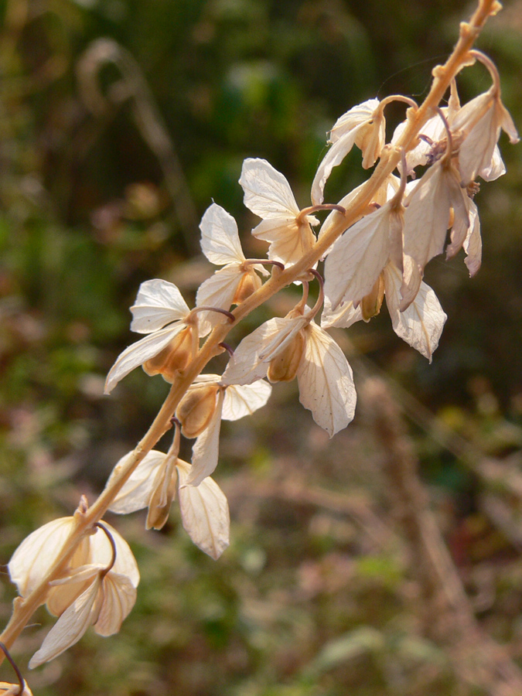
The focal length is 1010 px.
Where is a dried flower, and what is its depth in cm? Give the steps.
Location: (301, 362)
Edge pixels: (248, 336), (355, 402)
Apparent span = √((355 − 248)² + (402 − 336)²) = 126 px
True span ≈ 1.3 cm
Distance from the camera = focal length × true span ÷ apparent span = 1010 × 1.3 ÷ 126 = 10.4 cm
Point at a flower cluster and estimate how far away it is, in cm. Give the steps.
Location: (278, 343)
Edge pixels: (32, 663), (496, 69)
Apparent span = √((496 − 32)² + (663 − 69)²) = 754 px
True span ≈ 8.1 cm
Distance from the camera = focal length × true span ÷ apparent span = 1010 × 8.1 ÷ 754 = 10.9 cm
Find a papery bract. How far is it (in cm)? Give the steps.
Location: (154, 322)
Edge pixels: (109, 393), (175, 286)
Apparent span = √((175 − 109)² + (393 − 286)²) = 126 px
True span ≈ 1.4 cm
Distance from the camera = focal length × true span ÷ apparent span = 1010 × 1.4 ÷ 126 = 11.2 cm
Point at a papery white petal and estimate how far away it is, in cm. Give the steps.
Location: (430, 222)
Edge pixels: (402, 310), (448, 166)
Apparent span = √((448 − 402)² + (310 − 166)²) = 151 px
True span ≈ 1.5 cm
Distance from the camera = focal length × true span ÷ apparent span = 1010 × 1.5 ÷ 151 = 10.0 cm
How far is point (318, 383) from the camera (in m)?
0.109
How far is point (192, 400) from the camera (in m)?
0.109
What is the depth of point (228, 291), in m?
0.109
